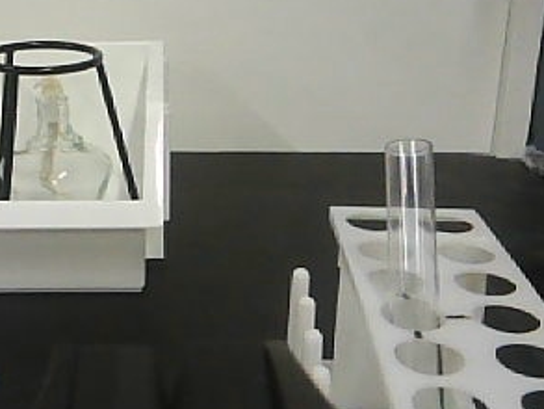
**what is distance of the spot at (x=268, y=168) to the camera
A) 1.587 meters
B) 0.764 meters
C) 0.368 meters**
B

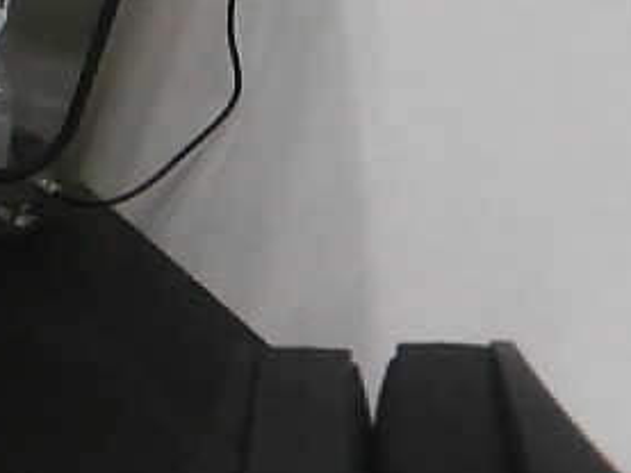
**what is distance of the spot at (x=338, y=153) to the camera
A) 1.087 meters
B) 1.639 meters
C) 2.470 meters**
A

